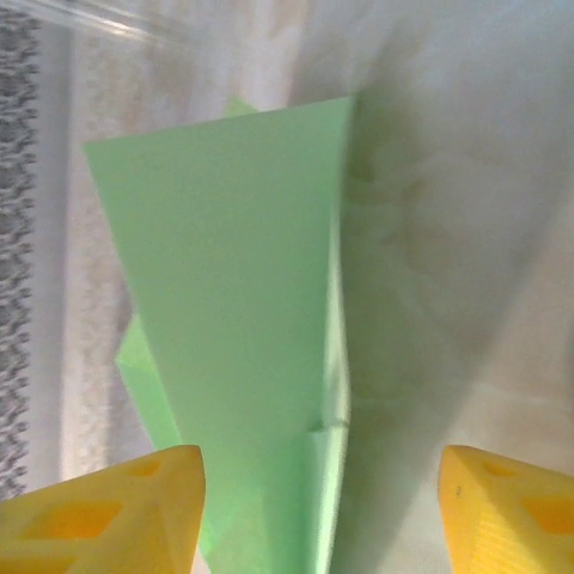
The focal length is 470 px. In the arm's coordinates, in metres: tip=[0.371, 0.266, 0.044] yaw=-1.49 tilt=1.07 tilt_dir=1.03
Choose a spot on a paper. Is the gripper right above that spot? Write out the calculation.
Paper: at (221, 208)
Going straight down, the gripper lands at: (433, 447)
Offset right in the image ≈ -0.030 m
Offset up in the image ≈ 0.059 m
Image right, in the arm's axes = (cos(yaw), sin(yaw)) = (cos(-1.49), sin(-1.49)) = (0.081, -0.997)
Image up, in the arm's axes = (-sin(yaw), cos(yaw)) = (0.997, 0.081)
Move = offset right · image right + offset up · image up = -0.030 · (0.081, -0.997) + 0.059 · (0.997, 0.081) = (0.056, 0.035) m
Target = tip + move = (0.371, 0.266) + (0.056, 0.035) = (0.427, 0.301) m
Length of the move = √(0.056² + 0.035²) = 0.066 m
Lined up (within 0.02 m)? 0.066 ≥ 0.02, so no
